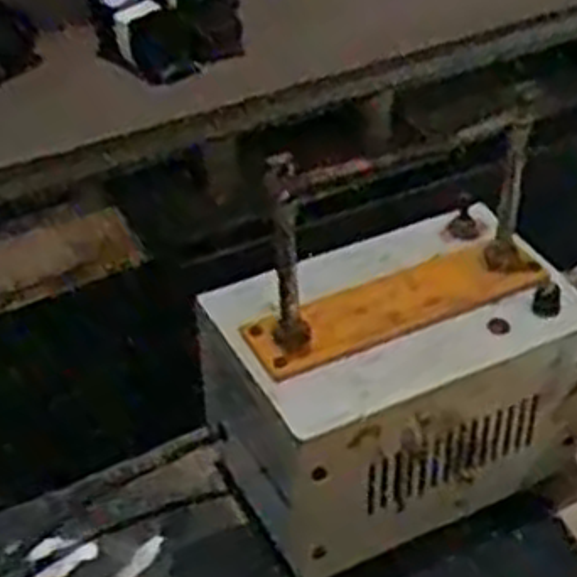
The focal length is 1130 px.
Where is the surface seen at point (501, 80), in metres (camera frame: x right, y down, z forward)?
(0.142, -0.138, 0.756)

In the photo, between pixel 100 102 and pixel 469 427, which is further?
pixel 100 102

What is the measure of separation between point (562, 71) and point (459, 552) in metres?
0.35

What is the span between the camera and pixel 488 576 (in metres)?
0.57

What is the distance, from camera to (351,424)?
510 mm

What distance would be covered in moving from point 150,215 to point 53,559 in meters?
0.23

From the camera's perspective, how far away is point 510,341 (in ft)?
1.80

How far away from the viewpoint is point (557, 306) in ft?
1.83

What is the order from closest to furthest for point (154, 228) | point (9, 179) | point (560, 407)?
point (560, 407) < point (9, 179) < point (154, 228)

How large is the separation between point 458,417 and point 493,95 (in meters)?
0.29

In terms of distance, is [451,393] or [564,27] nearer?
[451,393]

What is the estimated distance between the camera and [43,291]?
2.464 feet

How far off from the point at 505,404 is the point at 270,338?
0.12 metres

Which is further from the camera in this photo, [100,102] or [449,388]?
[100,102]

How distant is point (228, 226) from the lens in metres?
0.73

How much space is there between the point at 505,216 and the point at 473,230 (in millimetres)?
54

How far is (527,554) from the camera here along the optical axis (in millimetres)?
583

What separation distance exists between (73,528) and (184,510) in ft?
0.20

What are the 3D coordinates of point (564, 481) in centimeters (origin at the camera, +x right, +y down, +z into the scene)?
(15.4, 10.8, 61.8)

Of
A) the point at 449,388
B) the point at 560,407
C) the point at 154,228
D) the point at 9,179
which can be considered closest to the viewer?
the point at 449,388

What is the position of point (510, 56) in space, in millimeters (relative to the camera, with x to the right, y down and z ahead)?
(144, -150, 738)

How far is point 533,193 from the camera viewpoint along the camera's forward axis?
829 mm

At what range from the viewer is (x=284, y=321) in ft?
1.77
